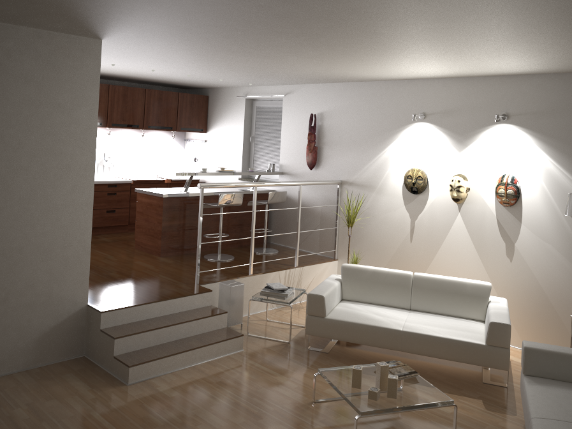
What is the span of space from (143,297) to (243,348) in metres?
1.07

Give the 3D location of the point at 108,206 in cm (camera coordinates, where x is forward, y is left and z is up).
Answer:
(831, 264, 12)

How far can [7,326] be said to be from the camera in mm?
4608

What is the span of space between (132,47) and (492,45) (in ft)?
10.5

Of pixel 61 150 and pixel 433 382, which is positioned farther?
pixel 433 382

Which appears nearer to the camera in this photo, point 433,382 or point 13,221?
point 13,221

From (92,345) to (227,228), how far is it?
3056mm

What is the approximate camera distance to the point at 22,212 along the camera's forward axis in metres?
4.54

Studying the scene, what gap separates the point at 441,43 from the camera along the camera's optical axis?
13.7ft

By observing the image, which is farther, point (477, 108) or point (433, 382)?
point (477, 108)

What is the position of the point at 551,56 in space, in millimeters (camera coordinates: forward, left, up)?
(4509, -2186, 1296)

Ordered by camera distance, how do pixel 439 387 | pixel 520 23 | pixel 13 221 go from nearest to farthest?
pixel 520 23 < pixel 13 221 < pixel 439 387

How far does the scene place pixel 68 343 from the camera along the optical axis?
5.01m

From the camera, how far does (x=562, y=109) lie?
17.9ft

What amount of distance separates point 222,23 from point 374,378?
2855 millimetres

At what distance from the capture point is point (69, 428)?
12.9 feet

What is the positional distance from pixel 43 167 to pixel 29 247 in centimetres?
66

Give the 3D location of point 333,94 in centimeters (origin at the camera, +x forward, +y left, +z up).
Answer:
(743, -65, 161)

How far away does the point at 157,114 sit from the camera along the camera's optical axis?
8657mm

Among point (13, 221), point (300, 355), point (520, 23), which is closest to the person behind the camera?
point (520, 23)

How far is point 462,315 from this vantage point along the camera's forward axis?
554 centimetres

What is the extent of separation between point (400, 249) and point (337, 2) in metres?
4.29

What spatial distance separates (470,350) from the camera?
496 cm
